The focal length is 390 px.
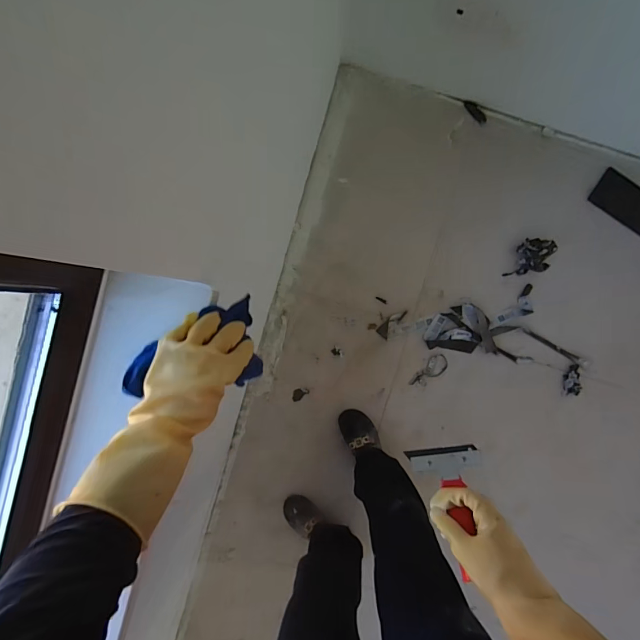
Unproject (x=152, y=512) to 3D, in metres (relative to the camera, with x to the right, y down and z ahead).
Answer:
(-0.148, 0.172, 0.348)

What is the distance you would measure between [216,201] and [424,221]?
537mm

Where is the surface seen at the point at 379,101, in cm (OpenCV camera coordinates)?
(15.9, -57.1, 103.9)

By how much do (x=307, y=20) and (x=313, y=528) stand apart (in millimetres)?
1217

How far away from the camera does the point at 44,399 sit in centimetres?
47.1

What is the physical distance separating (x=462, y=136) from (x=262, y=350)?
78.1cm

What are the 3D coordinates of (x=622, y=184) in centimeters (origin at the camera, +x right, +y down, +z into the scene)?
(82.7, -36.8, 103.0)

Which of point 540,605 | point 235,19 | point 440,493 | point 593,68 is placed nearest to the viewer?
point 540,605

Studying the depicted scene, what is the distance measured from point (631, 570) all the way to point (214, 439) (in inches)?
46.95

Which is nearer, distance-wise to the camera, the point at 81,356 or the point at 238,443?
the point at 81,356

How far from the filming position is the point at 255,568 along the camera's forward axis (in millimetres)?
1114

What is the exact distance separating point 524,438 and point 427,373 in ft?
1.03

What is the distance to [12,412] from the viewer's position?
1.550 ft

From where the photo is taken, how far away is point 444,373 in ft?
3.42

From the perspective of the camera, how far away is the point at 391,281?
105.0cm

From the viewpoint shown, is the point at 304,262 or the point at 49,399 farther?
the point at 304,262

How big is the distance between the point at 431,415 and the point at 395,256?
44.7 centimetres

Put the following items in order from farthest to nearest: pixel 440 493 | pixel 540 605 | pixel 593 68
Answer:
1. pixel 593 68
2. pixel 440 493
3. pixel 540 605

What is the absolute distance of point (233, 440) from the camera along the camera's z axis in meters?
1.08

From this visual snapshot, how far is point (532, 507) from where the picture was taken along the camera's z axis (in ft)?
3.29

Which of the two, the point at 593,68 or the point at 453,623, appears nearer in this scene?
the point at 453,623

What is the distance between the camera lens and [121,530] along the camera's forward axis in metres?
0.32

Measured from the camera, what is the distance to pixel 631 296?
1.03 meters
